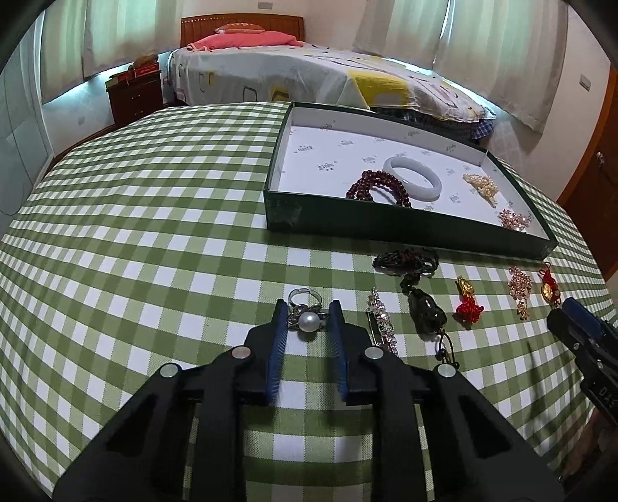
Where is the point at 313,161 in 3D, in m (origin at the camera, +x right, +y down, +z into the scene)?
(0.004, -0.090, 0.233)

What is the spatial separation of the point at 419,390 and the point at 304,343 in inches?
2.71

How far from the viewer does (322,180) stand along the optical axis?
213mm

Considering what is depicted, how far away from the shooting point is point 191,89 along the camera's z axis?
1072 mm

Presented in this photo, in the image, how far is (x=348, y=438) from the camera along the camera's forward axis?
8.8cm

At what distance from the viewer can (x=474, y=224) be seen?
0.494 ft

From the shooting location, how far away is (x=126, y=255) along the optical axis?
0.452ft

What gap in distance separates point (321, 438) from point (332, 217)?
130 millimetres

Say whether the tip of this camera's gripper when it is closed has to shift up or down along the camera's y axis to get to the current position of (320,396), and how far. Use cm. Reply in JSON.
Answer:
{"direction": "down", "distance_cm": 3.8}

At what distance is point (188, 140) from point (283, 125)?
135 mm

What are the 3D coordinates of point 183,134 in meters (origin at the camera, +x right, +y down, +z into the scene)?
(-0.171, -0.156, 0.264)

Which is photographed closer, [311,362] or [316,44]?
[311,362]

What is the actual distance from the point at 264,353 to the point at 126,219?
174mm

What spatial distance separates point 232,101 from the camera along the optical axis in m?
0.76

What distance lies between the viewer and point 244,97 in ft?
2.25

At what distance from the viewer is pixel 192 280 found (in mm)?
135

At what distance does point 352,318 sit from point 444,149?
32.2cm

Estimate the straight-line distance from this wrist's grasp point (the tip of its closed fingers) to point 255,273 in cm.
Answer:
4.1

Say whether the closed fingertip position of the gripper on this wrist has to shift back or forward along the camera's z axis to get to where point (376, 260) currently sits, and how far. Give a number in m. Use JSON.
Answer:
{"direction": "forward", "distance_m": 0.025}

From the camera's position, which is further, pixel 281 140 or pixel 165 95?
pixel 165 95

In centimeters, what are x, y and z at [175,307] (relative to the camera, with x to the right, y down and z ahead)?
(-7.9, 3.4, 12.2)

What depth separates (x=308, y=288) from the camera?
14.2 centimetres

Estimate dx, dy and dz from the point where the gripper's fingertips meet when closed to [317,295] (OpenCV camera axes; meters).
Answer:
(0.005, -0.007, 0.009)

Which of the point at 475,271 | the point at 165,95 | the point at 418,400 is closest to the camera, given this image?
the point at 418,400

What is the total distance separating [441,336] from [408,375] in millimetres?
79

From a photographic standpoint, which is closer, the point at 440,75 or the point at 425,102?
the point at 425,102

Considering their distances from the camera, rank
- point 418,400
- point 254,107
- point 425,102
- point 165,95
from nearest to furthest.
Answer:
point 418,400 → point 254,107 → point 425,102 → point 165,95
